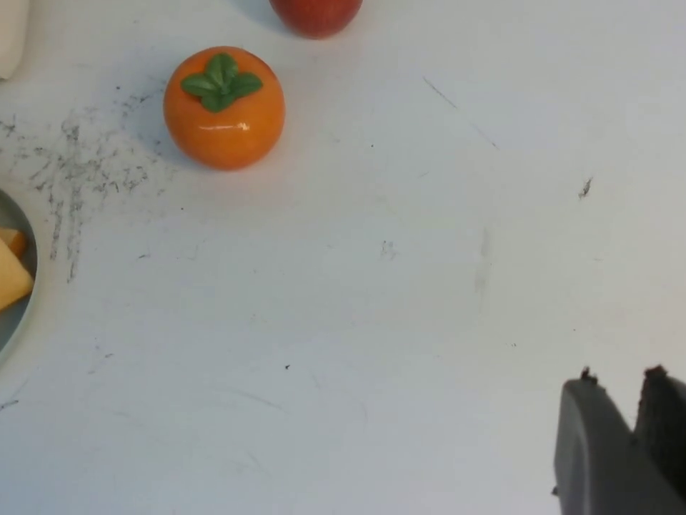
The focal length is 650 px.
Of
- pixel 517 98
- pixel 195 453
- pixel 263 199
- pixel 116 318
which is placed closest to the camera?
pixel 195 453

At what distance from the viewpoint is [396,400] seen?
389 mm

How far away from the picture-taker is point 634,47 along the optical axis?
21.68 inches

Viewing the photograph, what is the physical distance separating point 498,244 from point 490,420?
12.6cm

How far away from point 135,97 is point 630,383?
416 millimetres

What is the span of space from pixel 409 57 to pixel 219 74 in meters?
0.174

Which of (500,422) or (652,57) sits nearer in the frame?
(500,422)

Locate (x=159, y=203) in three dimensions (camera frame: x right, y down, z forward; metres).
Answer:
(-0.130, -0.038, 0.467)

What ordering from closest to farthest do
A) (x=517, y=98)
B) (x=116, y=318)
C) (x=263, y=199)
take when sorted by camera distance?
(x=116, y=318) < (x=263, y=199) < (x=517, y=98)

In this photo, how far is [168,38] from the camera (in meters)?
0.555

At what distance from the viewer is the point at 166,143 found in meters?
0.496

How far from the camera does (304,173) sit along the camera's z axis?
0.481 metres

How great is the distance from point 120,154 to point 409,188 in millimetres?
216

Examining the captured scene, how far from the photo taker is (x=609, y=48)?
550mm

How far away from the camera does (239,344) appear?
409 millimetres

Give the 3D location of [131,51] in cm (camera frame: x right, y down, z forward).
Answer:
(-17.4, -16.9, 54.7)

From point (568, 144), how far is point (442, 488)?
279 mm

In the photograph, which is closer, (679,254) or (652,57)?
(679,254)

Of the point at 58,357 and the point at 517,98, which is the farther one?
the point at 517,98

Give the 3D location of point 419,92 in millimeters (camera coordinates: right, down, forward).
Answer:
(61, -133, 524)

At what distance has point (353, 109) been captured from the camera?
51.5 cm

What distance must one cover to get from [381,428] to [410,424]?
18 mm

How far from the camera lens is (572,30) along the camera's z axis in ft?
1.843
